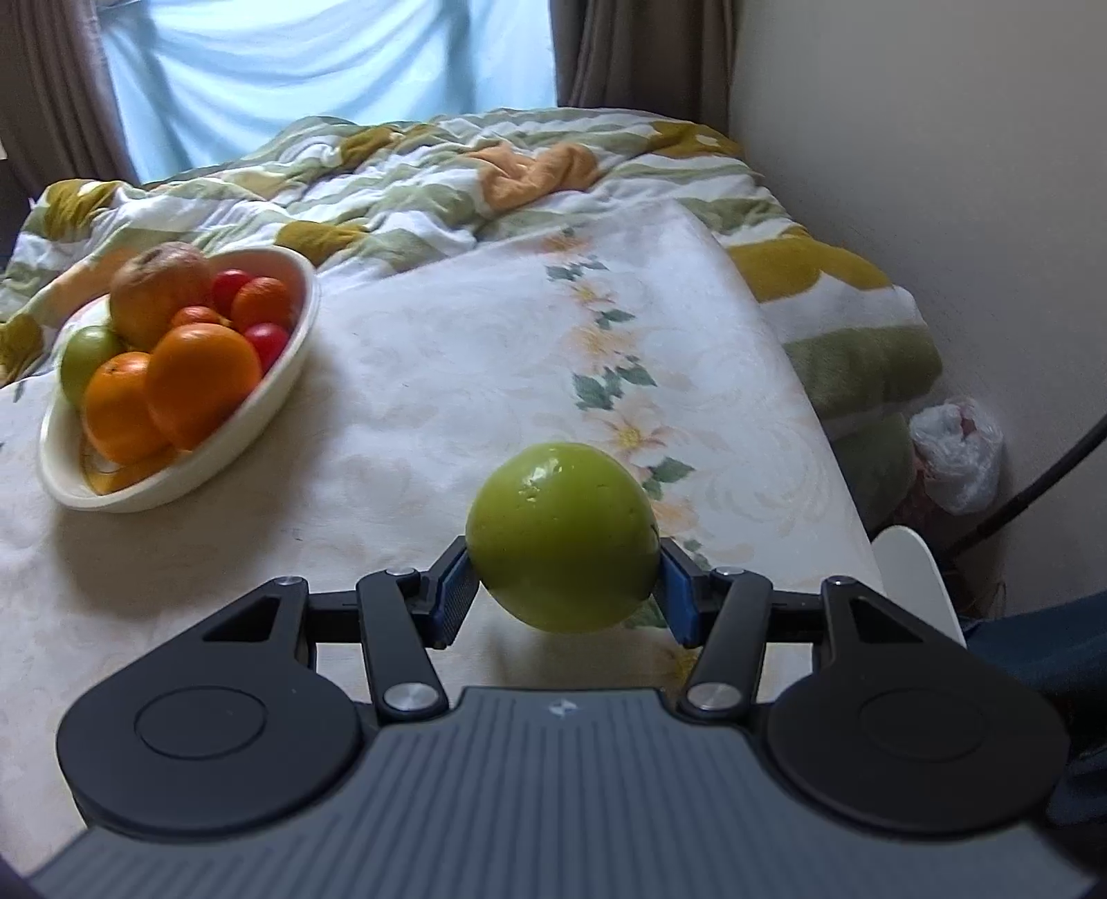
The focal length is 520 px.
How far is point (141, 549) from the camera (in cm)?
17.6
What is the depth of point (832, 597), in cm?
7.9
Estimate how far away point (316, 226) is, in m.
0.62
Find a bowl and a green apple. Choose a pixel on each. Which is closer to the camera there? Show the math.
Bowl: at (291, 360), depth ≈ 20.6 cm
Green apple: at (562, 536), depth ≈ 11.1 cm
Depths: 11.1 < 20.6
Closer to the camera: green apple
